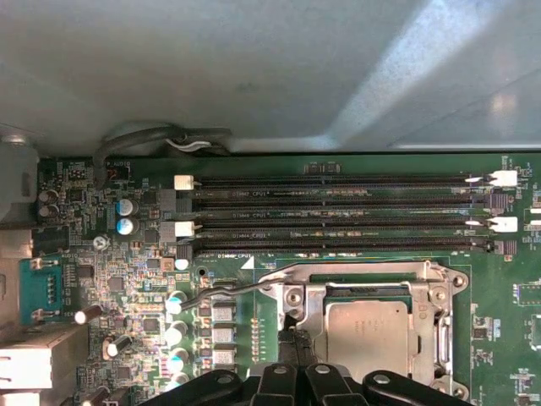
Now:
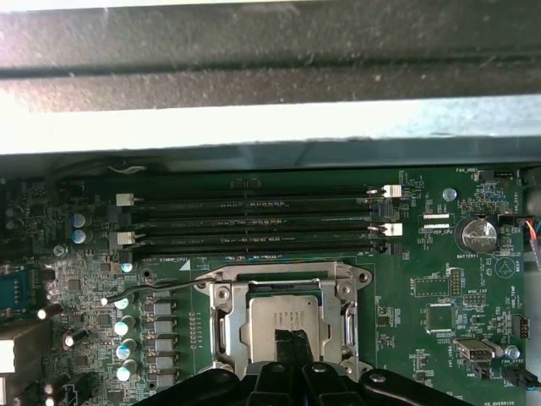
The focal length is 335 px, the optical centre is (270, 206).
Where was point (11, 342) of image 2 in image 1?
[47, 351]
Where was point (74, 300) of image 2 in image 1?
[116, 302]
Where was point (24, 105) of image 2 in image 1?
out of view
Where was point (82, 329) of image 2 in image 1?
[125, 335]
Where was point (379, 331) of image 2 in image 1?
[475, 345]
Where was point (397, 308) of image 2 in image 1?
[497, 318]
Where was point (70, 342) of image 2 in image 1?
[114, 352]
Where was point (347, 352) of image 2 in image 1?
[438, 369]
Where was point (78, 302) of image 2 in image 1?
[120, 304]
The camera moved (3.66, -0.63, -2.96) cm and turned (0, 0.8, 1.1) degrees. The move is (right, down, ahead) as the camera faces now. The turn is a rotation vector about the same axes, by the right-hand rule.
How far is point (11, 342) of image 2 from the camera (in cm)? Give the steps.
Same point in image 1: (47, 351)
Lens distortion: small
With the camera's turn undone = (47, 351) rotated by (0, -0.8, -1.1) degrees = (43, 357)
Shift in x = 43 - 11 = 32 px
Pixels from centre = 43 - 270 = -227 px
Depth = (focal length * move right - pixels from centre * move ahead) / shift = (335 * 3.66 - (-227) * (-2.96)) / 32 = (1226.1 - 671.92) / 32 = 554.18 / 32 = 17.3 cm
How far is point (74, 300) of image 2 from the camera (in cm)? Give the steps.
Same point in image 1: (116, 302)
Lens distortion: small
With the camera's turn undone = (116, 302) rotated by (0, -0.8, -1.1) degrees = (112, 306)
Shift in x = 112 - 74 = 38 px
Pixels from centre = 112 - 270 = -158 px
Depth = (focal length * move right - pixels from centre * move ahead) / shift = (335 * 3.66 - (-158) * (-2.96)) / 38 = (1226.1 - 467.68) / 38 = 758.42 / 38 = 20.0 cm
